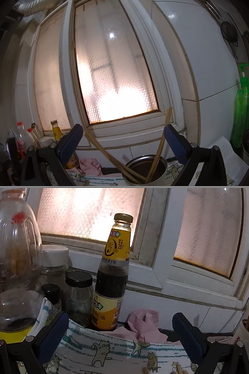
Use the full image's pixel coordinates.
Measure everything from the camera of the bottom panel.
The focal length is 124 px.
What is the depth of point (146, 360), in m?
0.193
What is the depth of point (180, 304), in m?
0.274
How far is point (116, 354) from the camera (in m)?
0.187
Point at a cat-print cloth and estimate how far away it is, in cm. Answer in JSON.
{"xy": [104, 369], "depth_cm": 16.3}
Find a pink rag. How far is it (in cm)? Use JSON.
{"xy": [146, 325], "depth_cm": 24.2}
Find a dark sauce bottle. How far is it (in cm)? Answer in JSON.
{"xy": [110, 283], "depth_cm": 21.2}
